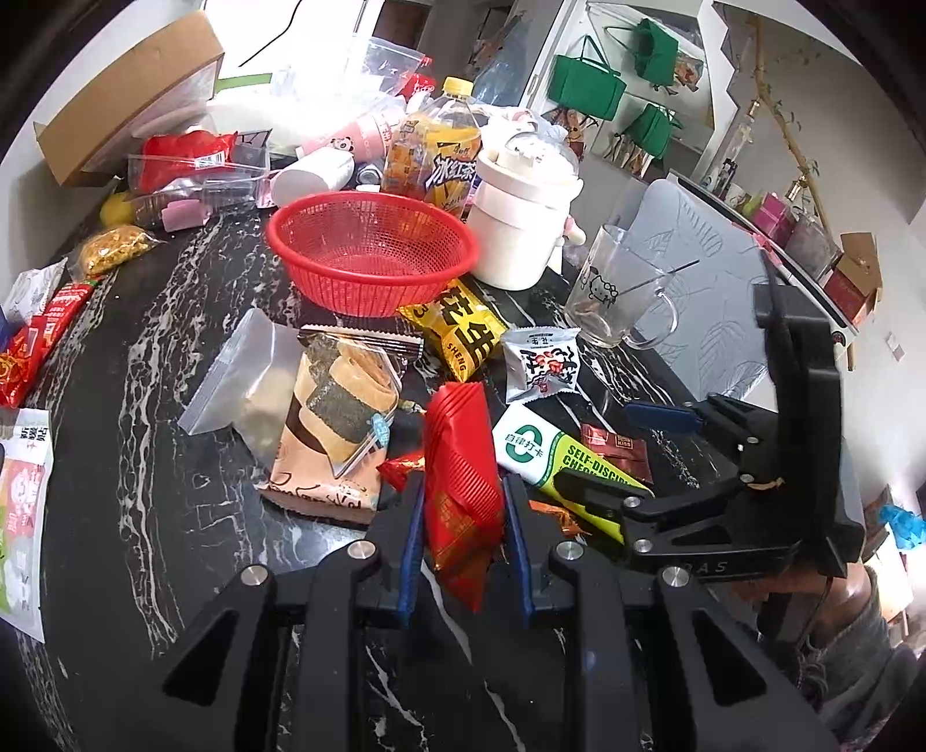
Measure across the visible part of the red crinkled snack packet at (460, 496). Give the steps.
True span ≈ 2.2 cm
Opposite edges: (425, 497), (503, 495)
Span in pixels = √((503 - 425)² + (497 - 495)²) = 78 px
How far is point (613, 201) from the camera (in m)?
1.774
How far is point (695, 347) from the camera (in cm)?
55.3
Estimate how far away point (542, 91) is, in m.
1.381
